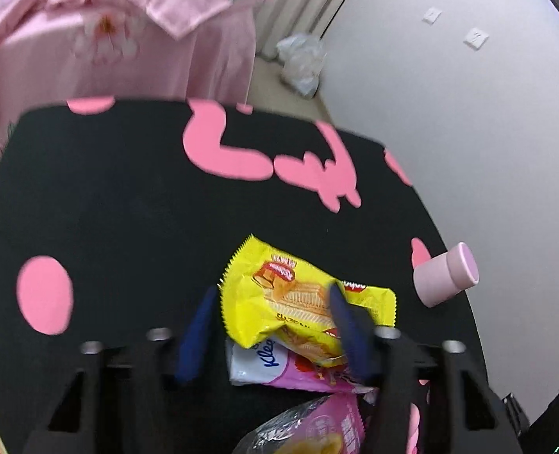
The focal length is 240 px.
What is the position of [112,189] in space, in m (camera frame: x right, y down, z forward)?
(-0.107, -0.025, 0.127)

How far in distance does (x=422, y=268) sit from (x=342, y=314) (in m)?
0.190

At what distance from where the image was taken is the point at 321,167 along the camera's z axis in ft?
0.809

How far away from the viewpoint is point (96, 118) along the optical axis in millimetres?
142

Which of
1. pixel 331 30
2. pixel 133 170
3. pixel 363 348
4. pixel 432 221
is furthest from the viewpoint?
pixel 331 30

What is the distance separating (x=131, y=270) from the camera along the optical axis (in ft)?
0.365

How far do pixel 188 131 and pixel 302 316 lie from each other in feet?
0.555

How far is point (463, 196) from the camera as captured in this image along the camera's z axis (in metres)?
0.603

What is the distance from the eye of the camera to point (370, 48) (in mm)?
1009

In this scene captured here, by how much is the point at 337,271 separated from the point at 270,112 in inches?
7.58

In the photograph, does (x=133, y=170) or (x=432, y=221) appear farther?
(x=432, y=221)

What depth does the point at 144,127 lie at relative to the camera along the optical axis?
0.162 metres

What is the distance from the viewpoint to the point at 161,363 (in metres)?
0.062

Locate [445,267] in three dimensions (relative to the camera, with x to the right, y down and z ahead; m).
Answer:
(0.172, 0.041, 0.204)

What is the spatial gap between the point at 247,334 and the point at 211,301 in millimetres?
26

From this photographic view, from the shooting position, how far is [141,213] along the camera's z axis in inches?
5.13

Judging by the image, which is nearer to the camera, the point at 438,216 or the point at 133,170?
the point at 133,170

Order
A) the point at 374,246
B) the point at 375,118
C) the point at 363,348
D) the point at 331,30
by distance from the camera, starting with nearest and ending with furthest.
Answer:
the point at 363,348 < the point at 374,246 < the point at 375,118 < the point at 331,30

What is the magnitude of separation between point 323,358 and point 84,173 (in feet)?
0.604

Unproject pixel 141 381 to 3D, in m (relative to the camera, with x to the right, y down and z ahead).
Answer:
(-0.039, 0.045, 0.050)

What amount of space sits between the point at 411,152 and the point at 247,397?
0.976 m

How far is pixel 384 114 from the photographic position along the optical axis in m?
0.955

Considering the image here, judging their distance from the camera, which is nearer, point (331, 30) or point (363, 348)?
point (363, 348)
